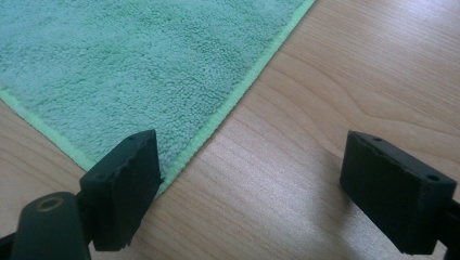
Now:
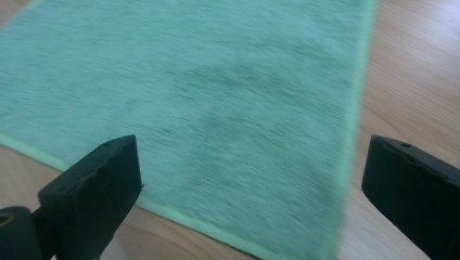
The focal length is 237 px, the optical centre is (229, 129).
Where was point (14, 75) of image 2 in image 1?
out of view
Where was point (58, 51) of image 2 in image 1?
out of view
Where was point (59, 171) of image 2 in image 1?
out of view
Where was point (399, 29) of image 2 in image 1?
out of view
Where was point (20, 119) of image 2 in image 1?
out of view
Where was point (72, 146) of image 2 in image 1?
out of view
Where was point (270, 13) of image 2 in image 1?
out of view
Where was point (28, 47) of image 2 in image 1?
out of view
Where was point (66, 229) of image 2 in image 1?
on the gripper
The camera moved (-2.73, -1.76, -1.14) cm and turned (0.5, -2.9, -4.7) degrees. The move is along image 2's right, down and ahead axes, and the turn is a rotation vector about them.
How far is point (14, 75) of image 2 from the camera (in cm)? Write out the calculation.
Same point in image 1: out of view, so can't triangulate
Depth by eye ≈ 15.5 cm
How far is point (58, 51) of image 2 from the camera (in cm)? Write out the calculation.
Same point in image 1: out of view, so can't triangulate
Depth by eye ≈ 16.3 cm
